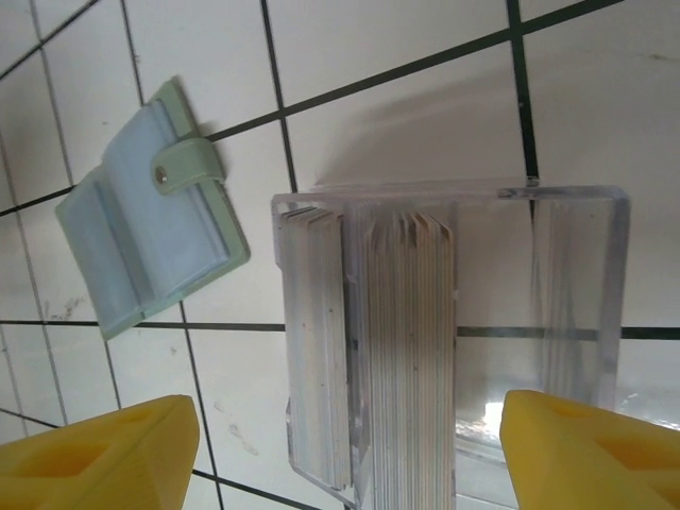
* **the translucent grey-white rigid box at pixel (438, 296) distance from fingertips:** 0.044 meters
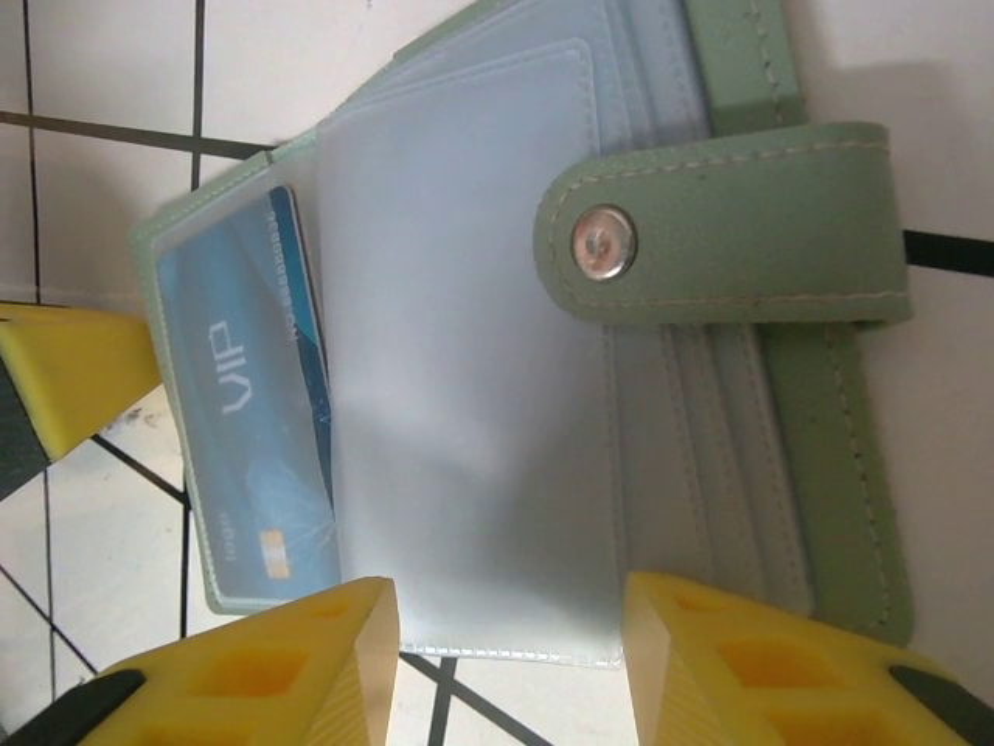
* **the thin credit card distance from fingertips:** 0.083 meters
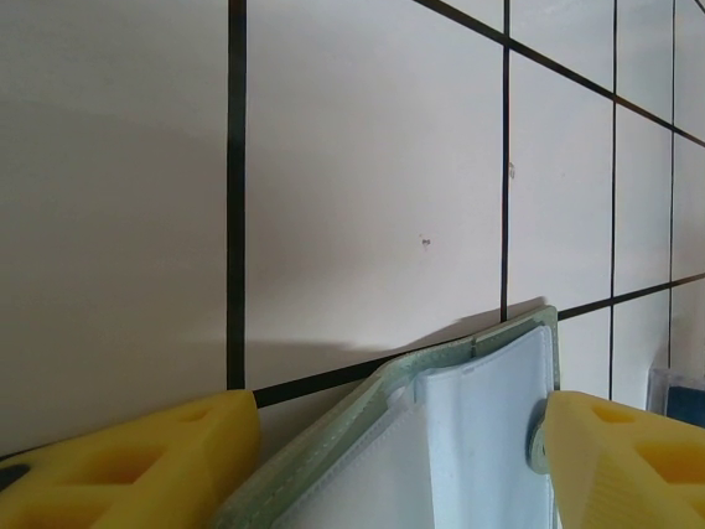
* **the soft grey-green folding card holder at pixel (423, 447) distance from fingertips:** 0.036 meters
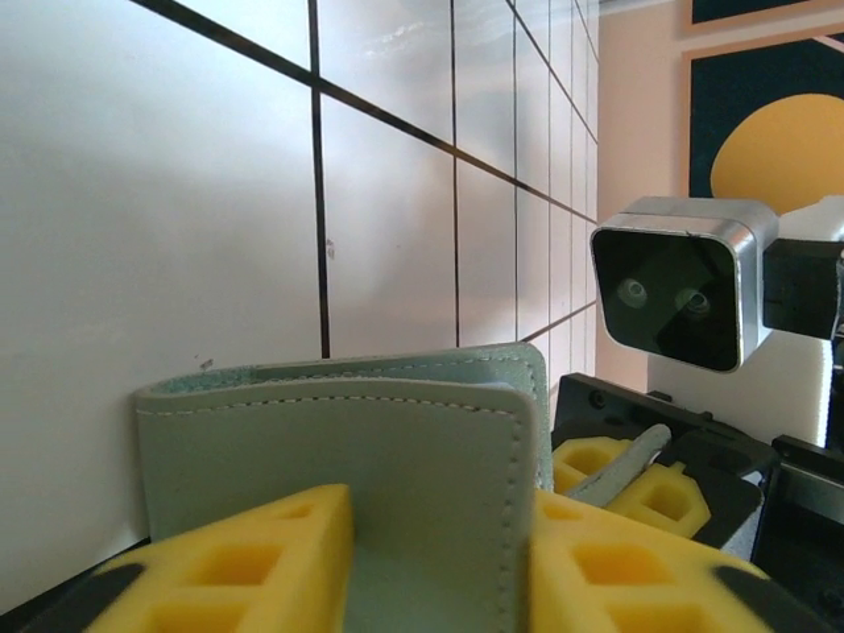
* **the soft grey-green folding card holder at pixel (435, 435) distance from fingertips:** 0.018 meters
